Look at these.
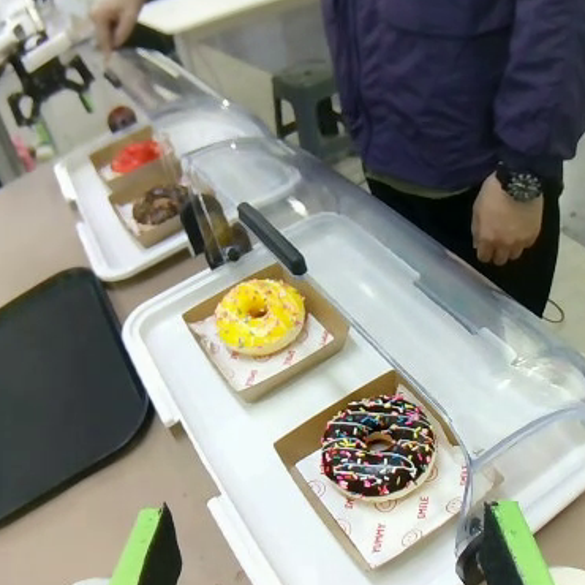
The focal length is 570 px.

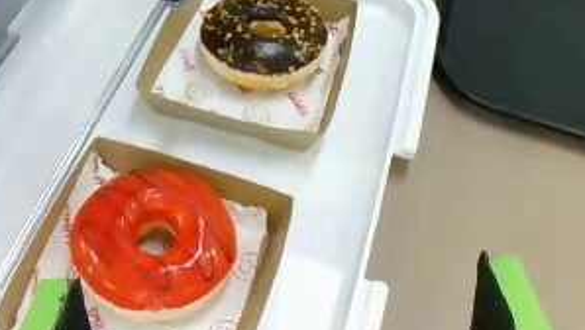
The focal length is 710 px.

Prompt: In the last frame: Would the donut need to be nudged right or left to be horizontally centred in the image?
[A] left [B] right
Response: [B] right

